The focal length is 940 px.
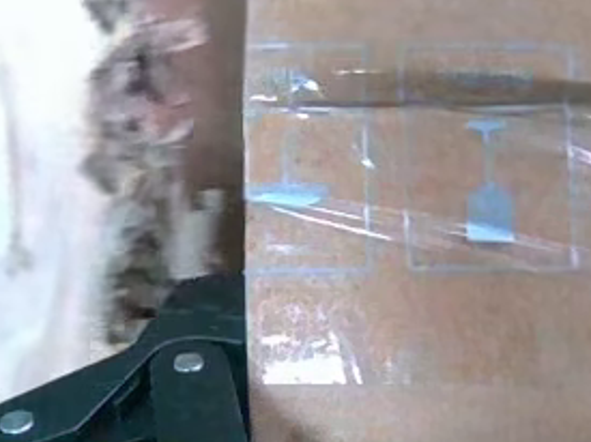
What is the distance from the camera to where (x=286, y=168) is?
132 millimetres

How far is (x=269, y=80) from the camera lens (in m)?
0.133

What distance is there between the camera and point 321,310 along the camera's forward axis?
0.129 m

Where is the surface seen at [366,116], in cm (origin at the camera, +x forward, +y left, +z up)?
(13.0, -1.0, 1.4)

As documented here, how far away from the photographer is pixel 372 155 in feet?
0.425

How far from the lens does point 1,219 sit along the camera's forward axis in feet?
1.162

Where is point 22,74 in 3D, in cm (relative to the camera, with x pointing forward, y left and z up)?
(35.2, 10.0, 5.4)

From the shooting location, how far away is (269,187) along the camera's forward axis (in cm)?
13.2

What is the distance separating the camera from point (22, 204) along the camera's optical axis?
351 mm

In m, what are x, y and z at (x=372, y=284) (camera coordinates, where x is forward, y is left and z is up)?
(0.128, -0.011, -0.009)

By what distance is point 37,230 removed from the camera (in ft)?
1.144

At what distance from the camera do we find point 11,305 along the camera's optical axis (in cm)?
35.2
